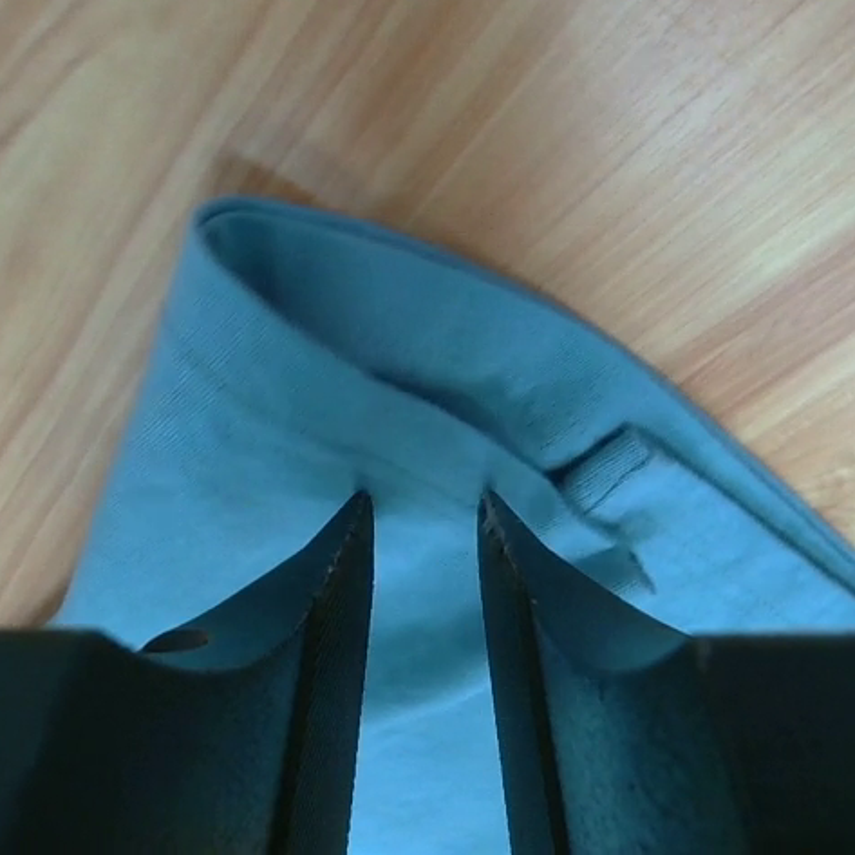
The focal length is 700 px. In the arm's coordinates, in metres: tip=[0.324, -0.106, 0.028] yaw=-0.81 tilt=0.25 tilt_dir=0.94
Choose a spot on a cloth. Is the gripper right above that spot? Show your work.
Cloth: at (337, 357)
Spot straight below the gripper: (427, 494)
Error right in the image: about -0.017 m
Error up in the image: about 0.036 m
Image right, in the arm's axes = (cos(yaw), sin(yaw)) = (cos(-0.81), sin(-0.81)) = (0.689, -0.724)
Image up, in the arm's axes = (-sin(yaw), cos(yaw)) = (0.724, 0.689)
Move = error right * image right + error up * image up = -0.017 * (0.689, -0.724) + 0.036 * (0.724, 0.689) = (0.014, 0.037) m
New position = tip + move = (0.324, -0.106) + (0.014, 0.037) = (0.338, -0.069) m
Length of the move = sqrt(0.014^2 + 0.037^2) = 0.040 m
Lined up (within 0.02 m)? 0.040 >= 0.02, so no
